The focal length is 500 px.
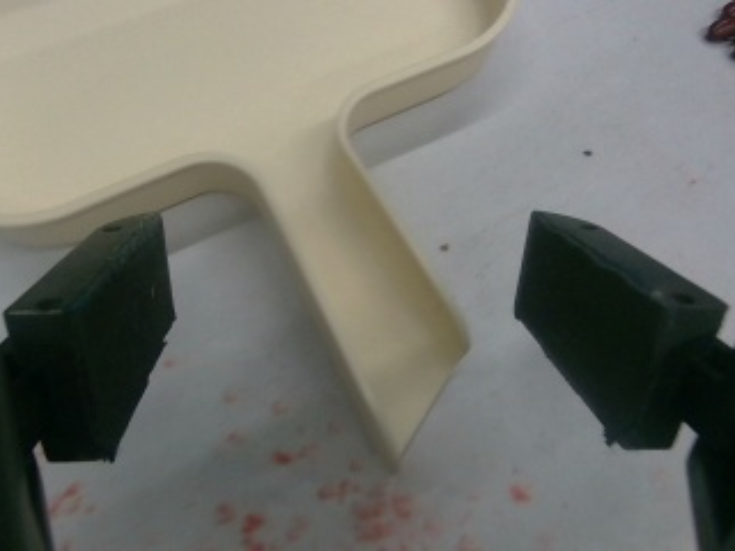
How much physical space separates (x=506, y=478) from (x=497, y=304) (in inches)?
1.68

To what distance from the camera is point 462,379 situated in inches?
4.98

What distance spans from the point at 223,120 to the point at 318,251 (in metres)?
0.052

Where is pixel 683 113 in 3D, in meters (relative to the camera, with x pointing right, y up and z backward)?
(0.096, 0.050, -0.162)

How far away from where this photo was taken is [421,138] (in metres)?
0.150

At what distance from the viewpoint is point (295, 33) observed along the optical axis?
16.2 cm

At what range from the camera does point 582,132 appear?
0.157 m

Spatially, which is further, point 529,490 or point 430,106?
point 430,106

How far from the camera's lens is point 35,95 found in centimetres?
14.5

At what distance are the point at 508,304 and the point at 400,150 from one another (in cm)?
5.3

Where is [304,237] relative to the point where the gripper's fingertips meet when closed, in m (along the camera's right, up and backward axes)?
(-0.012, 0.006, -0.028)

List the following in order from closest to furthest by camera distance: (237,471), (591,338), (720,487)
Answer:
(720,487)
(591,338)
(237,471)

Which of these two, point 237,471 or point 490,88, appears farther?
point 490,88

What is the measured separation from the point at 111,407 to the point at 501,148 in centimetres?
12.5

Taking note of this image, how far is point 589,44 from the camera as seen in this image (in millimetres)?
169

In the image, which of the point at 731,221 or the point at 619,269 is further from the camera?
the point at 731,221

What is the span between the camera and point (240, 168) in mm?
132

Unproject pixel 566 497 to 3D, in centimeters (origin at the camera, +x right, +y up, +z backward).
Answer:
(4.6, -5.1, -12.0)

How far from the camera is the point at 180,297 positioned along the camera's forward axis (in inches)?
5.02

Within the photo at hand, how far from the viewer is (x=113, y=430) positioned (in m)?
0.077

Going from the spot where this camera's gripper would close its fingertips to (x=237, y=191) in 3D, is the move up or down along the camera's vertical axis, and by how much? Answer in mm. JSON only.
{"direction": "up", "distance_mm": 19}

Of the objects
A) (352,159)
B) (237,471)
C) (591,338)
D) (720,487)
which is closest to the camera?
(720,487)

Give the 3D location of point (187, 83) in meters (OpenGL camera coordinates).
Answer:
(-0.057, 0.060, -0.151)

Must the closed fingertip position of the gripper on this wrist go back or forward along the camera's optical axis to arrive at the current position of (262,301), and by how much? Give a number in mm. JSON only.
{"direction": "forward", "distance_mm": 21}

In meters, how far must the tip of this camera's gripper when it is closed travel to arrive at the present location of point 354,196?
0.039

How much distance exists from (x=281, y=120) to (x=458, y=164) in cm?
5.4

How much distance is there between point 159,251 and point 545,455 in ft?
0.327
